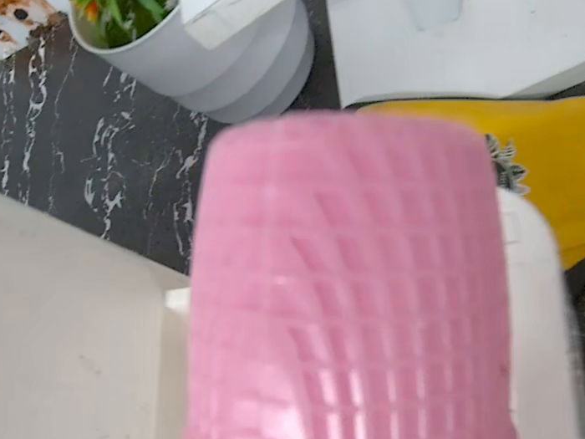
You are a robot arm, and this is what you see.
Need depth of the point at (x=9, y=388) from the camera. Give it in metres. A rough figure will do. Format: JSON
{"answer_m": 0.15}
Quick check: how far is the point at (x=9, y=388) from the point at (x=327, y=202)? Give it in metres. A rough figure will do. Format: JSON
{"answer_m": 0.12}
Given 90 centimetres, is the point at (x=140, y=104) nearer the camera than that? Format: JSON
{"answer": true}
